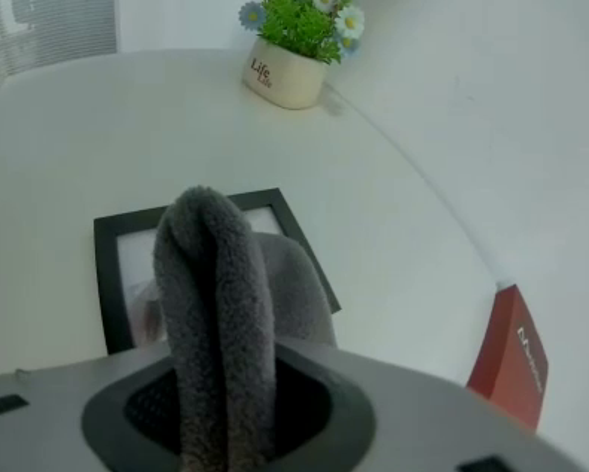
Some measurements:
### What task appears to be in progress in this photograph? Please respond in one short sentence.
A gripper appears to be wiping a picture frame with a grey cloth.

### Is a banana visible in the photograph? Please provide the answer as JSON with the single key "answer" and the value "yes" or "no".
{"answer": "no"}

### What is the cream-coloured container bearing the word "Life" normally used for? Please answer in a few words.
Holding a plant or flowers

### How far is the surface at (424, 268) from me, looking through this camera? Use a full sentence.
In camera coordinates, the surface at (424, 268) has a depth of 251 millimeters.

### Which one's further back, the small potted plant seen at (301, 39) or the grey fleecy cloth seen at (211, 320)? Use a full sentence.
Between the grey fleecy cloth seen at (211, 320) and the small potted plant seen at (301, 39), the one that lies farther from the camera is the small potted plant.

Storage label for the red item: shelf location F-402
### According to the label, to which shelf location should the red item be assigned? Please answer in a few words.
Shelf location F-402

